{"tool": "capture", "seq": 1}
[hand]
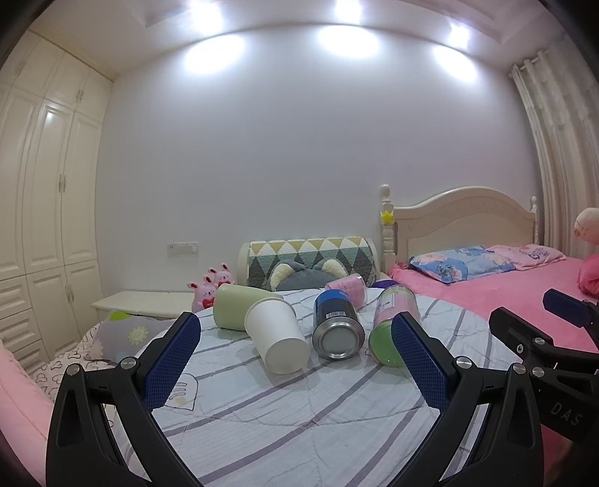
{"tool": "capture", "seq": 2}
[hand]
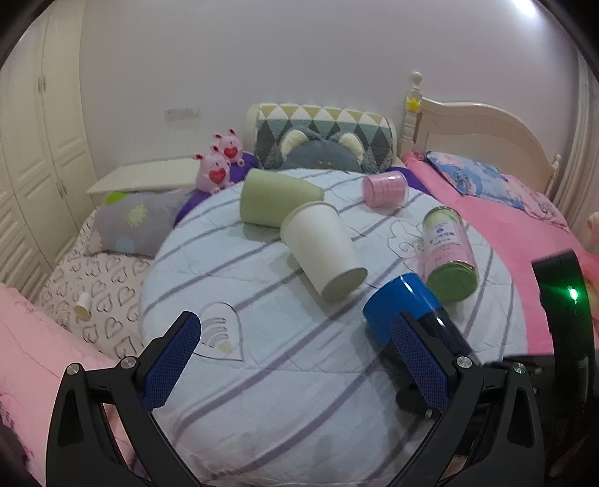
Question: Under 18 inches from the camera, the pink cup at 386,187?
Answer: yes

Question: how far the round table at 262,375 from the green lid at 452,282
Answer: 8.3 inches

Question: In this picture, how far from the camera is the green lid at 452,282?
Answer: 8.1 inches

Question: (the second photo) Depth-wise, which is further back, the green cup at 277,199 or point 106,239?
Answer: point 106,239

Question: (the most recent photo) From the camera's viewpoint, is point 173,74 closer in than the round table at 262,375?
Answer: no

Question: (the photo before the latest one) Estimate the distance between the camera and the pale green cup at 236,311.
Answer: 13.3 inches

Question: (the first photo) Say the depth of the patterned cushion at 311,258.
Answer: 45.9 inches

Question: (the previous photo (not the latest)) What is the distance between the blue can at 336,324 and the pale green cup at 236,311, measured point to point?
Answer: 6.3 inches

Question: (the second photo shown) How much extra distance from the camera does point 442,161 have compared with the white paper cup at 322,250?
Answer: 29.9 inches

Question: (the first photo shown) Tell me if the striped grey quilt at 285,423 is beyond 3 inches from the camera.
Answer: yes

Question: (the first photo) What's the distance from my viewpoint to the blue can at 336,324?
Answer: 10.0 inches

